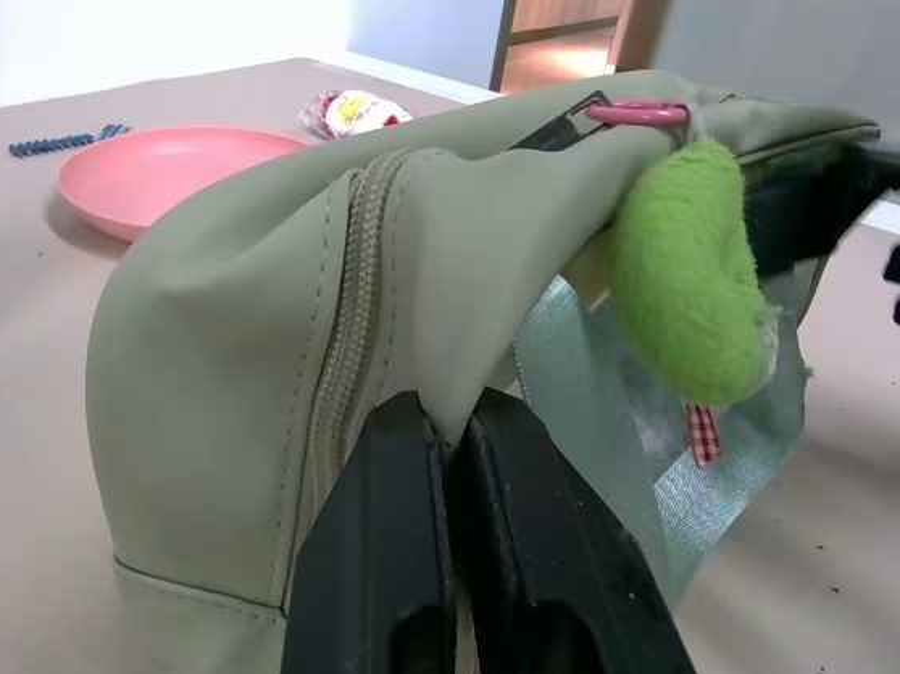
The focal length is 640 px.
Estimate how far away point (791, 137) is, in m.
0.15
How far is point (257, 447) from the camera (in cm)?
12.0
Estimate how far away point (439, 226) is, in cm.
9.9
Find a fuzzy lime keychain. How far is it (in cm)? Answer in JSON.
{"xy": [694, 313], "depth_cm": 9.7}
